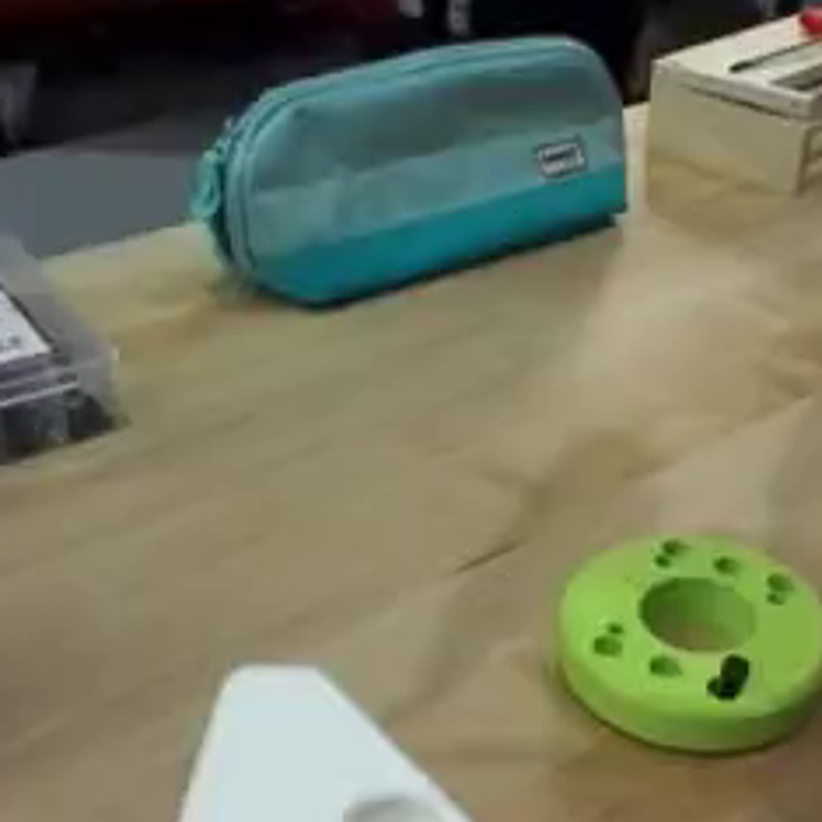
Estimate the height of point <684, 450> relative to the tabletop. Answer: It's 0.0 inches up.
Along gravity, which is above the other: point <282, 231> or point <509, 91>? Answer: Point <509, 91> is higher.
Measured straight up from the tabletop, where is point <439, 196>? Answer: It's 1.6 inches up.
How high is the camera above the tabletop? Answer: It's 11.2 inches up.
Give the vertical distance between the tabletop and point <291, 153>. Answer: Its height is 2.9 inches.
